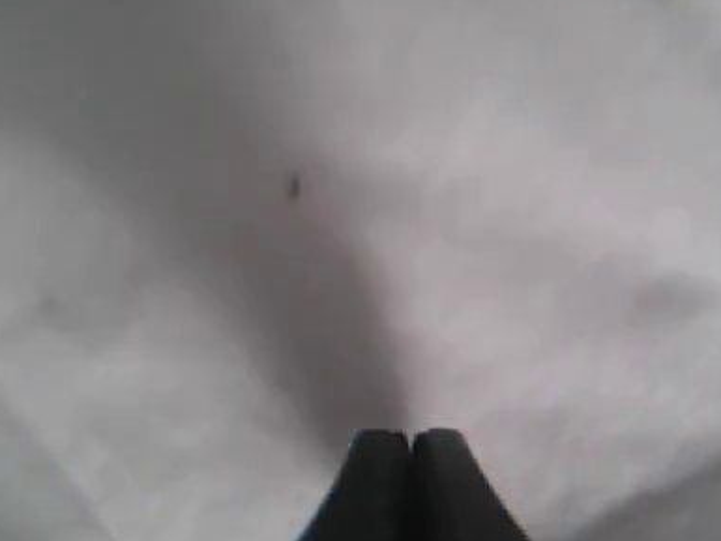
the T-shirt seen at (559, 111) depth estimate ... 13 centimeters
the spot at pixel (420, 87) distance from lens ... 13 centimeters
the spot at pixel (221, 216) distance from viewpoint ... 13 centimeters
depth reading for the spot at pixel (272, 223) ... 13 centimeters
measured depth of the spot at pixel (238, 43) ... 13 centimeters
